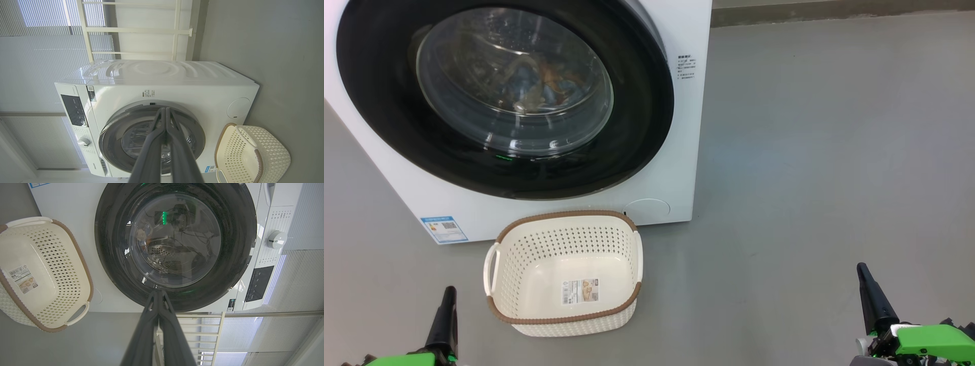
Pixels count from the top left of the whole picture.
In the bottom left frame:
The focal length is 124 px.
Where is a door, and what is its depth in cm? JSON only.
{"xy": [114, 266], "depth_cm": 39.4}
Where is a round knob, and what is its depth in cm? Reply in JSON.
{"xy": [277, 239], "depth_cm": 33.8}
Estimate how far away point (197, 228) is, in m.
0.364
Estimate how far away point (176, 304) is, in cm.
43.3
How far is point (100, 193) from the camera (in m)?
0.333
